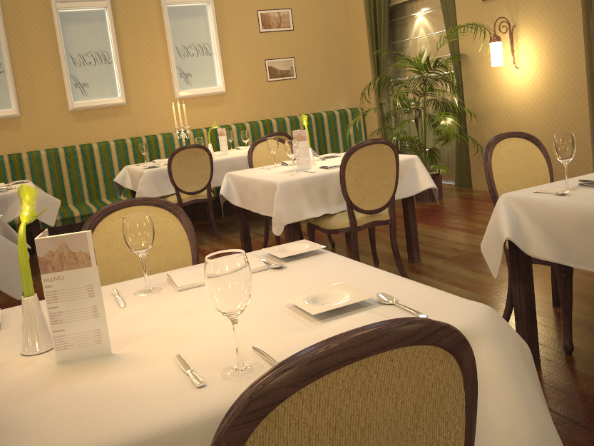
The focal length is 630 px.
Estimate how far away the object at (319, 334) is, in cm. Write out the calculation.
Edges: (261, 357), (387, 318)
Actual span ≈ 26.9 cm
Apparent span = √((387 - 261)² + (357 - 318)²) = 132 px
Distance from the camera = focal length × actual span / apparent span = 630 × 26.9 / 132 = 128.4 cm
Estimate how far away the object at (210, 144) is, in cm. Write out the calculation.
Edges: (215, 121), (210, 150)
Actual span ≈ 31.9 cm
Apparent span = √((215 - 210)² + (150 - 121)²) = 29 px
Distance from the camera = focal length × actual span / apparent span = 630 × 31.9 / 29 = 693.0 cm
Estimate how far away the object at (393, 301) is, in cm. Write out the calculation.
Edges: (376, 297), (426, 316)
Actual span ≈ 12.0 cm
Apparent span = √((426 - 376)² + (316 - 297)²) = 53 px
Distance from the camera = focal length × actual span / apparent span = 630 × 12.0 / 53 = 142.6 cm
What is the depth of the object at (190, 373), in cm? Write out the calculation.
Edges: (176, 354), (202, 386)
Actual span ≈ 8.0 cm
Apparent span = √((202 - 176)² + (386 - 354)²) = 41 px
Distance from the camera = focal length × actual span / apparent span = 630 × 8.0 / 41 = 122.9 cm
